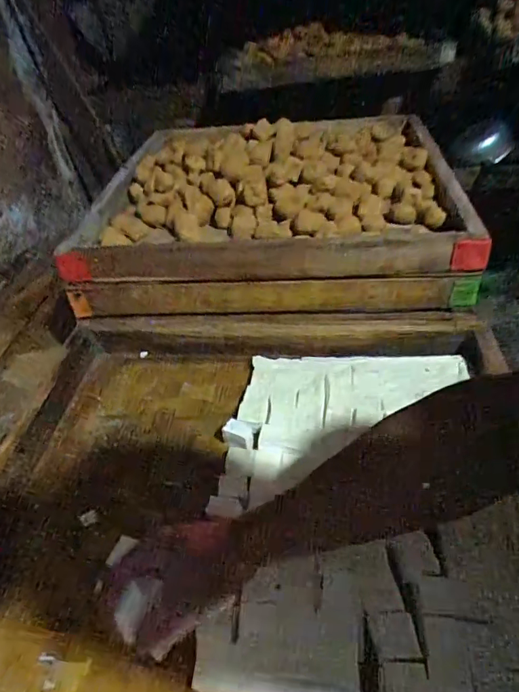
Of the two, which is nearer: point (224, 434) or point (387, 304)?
point (224, 434)

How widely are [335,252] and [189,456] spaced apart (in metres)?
0.33

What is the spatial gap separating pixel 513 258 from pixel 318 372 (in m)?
0.30

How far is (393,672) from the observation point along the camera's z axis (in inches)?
15.63

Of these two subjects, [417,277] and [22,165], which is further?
[22,165]

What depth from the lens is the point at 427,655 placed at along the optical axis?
40.3cm

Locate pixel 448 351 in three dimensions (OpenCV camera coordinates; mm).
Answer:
(273, 8, 705)

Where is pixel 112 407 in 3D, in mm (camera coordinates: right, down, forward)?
(-199, 84, 663)

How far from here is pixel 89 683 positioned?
0.41 meters

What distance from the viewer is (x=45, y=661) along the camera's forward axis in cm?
42.8

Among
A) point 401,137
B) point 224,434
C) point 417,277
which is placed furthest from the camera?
point 401,137

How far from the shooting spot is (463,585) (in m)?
0.43

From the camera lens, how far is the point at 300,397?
635 mm

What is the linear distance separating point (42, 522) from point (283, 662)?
29.0 centimetres

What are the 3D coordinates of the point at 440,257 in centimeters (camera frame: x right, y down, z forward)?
(24.9, -12.1, 66.8)

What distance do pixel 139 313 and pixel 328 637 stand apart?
52.3 centimetres

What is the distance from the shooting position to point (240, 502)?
52.2 centimetres

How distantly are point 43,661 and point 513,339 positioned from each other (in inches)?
26.03

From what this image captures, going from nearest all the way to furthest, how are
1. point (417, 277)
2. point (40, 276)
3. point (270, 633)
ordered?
point (270, 633), point (417, 277), point (40, 276)

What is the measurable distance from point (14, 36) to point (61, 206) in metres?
0.41

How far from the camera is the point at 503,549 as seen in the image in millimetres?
437

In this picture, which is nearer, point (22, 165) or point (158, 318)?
point (158, 318)

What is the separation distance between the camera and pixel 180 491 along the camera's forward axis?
0.55m
